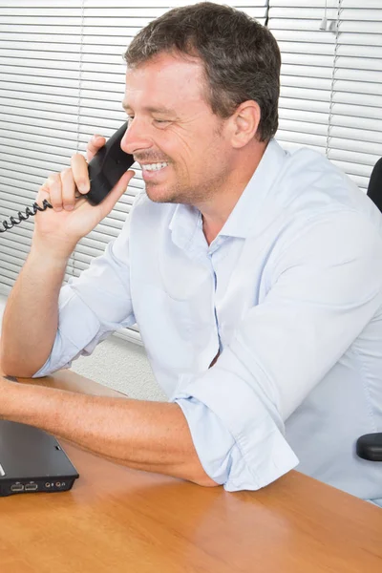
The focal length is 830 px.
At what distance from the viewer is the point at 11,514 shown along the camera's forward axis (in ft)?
3.20

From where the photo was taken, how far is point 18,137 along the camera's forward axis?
14.5ft

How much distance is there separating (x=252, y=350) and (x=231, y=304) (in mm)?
295

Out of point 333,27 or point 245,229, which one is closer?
point 245,229

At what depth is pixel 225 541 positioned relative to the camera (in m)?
0.96

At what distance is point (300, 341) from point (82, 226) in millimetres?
625

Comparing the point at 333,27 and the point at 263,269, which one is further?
the point at 333,27

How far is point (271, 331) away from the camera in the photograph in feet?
3.99

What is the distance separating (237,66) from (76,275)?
2.70 m

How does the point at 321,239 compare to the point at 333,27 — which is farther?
the point at 333,27

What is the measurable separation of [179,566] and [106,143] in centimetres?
101

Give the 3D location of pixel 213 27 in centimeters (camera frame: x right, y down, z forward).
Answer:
(4, -47, 151)

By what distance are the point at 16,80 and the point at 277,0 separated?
70.1 inches

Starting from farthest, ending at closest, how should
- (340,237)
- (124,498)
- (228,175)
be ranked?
(228,175) > (340,237) > (124,498)

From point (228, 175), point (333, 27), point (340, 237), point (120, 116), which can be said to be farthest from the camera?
point (120, 116)

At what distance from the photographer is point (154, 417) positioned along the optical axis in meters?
1.15

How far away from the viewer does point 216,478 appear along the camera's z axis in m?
1.11

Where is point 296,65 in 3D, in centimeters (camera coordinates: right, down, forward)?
(39, -83, 309)

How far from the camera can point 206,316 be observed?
1.54m

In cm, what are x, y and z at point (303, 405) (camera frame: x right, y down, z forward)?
(20, 21, 147)

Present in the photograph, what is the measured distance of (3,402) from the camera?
3.80 feet

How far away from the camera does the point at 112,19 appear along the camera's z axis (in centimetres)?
378

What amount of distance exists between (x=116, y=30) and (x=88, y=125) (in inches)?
18.6
